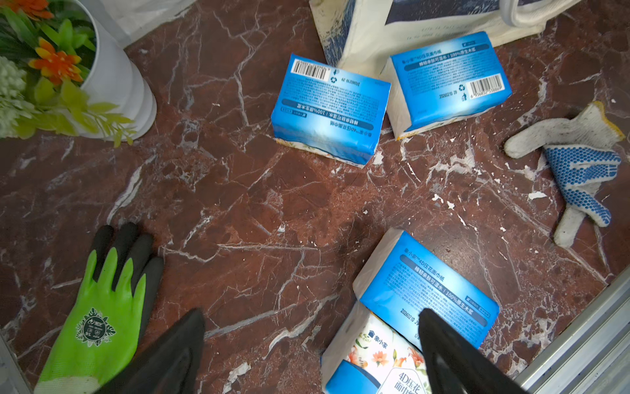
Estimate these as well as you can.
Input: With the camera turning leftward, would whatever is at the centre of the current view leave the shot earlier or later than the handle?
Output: later
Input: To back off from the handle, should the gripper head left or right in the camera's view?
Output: left
